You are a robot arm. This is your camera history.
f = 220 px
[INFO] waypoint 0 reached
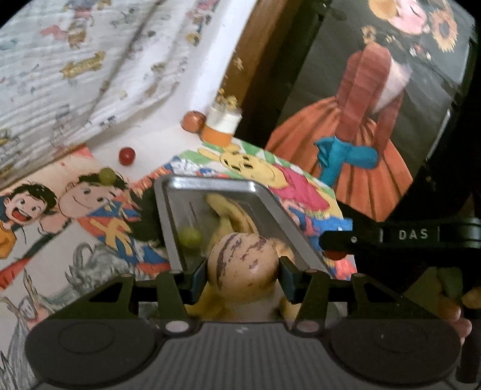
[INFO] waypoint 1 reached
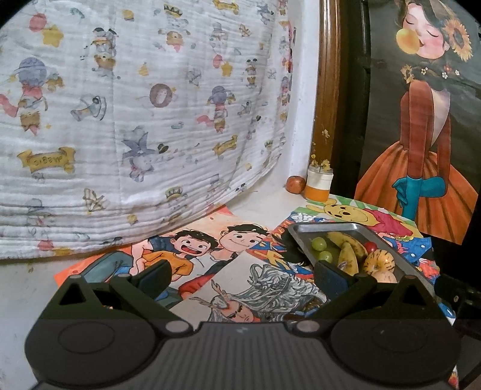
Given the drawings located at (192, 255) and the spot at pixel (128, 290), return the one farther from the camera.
The drawings located at (192, 255).
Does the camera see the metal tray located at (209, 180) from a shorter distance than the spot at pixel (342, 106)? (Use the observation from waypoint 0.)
Yes.
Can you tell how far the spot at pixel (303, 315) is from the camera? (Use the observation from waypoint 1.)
233 mm.
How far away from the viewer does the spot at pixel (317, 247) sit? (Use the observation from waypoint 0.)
345 mm.
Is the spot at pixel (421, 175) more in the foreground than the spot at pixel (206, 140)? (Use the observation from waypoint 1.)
No.
